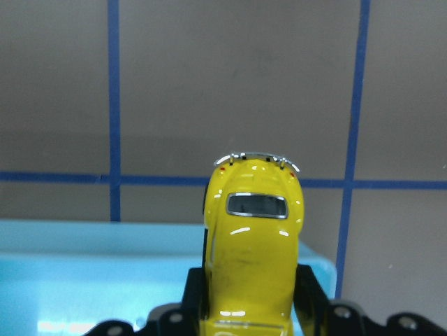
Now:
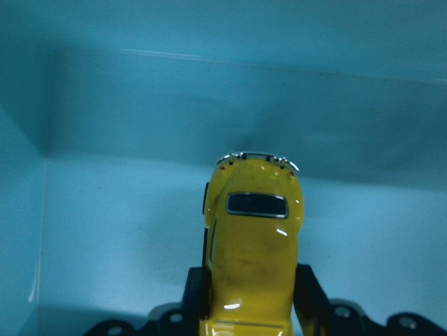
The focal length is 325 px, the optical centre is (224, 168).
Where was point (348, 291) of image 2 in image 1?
out of view
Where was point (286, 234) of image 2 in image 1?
moved
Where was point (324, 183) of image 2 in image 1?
[161, 286]
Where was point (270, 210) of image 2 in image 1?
moved
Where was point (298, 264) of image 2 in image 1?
on the gripper
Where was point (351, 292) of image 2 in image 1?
out of view
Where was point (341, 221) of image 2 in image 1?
hidden
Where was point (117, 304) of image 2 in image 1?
out of view
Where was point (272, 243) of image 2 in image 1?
moved
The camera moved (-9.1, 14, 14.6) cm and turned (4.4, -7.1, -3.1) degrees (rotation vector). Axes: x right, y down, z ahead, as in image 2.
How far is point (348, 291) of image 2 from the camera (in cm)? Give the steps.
In image 1: out of view, so can't triangulate
Depth ≈ 19.8 cm
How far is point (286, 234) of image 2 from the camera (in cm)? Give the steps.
In image 1: it moved, so can't triangulate
Depth ≈ 13.8 cm
